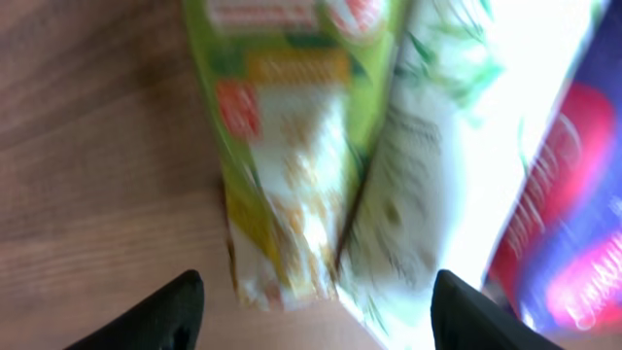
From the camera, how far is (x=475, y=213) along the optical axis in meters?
0.095

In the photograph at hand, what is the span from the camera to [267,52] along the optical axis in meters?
0.073

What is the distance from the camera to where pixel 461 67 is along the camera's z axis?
78 mm

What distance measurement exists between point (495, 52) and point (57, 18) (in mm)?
141

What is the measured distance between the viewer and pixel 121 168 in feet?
0.461

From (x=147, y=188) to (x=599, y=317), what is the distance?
19.1 centimetres

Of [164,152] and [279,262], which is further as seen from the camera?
[164,152]

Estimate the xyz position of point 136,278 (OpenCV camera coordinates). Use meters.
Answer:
(-0.097, 0.057, 0.174)

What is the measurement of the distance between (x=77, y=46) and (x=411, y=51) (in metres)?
0.118

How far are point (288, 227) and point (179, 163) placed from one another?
70 millimetres

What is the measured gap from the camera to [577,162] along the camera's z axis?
0.306ft

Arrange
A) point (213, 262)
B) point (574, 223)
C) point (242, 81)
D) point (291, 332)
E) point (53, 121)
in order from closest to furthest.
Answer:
point (242, 81)
point (574, 223)
point (53, 121)
point (213, 262)
point (291, 332)

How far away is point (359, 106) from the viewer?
3.25 inches

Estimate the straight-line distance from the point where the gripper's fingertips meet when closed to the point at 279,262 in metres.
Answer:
0.017

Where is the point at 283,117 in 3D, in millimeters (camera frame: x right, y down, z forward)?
(-7, -15, 81)

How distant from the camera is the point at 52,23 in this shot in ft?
0.364

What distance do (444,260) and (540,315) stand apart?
5.5 centimetres

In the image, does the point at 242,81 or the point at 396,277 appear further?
the point at 396,277

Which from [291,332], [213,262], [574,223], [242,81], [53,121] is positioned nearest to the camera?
[242,81]

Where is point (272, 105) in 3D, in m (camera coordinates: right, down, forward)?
(-0.010, -0.018, 0.079)

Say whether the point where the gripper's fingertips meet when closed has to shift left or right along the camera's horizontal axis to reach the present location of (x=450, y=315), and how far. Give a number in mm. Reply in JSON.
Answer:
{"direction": "right", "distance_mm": 37}

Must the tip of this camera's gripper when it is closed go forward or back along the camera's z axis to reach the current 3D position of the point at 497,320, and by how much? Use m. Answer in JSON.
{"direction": "back", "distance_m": 0.031}

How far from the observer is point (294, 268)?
4.25 inches

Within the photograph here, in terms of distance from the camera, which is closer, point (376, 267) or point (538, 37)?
point (538, 37)

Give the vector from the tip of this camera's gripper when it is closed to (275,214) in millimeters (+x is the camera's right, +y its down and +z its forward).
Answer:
(-10, -22, 1)

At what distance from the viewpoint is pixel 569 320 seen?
0.117m

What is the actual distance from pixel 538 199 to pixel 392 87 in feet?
0.213
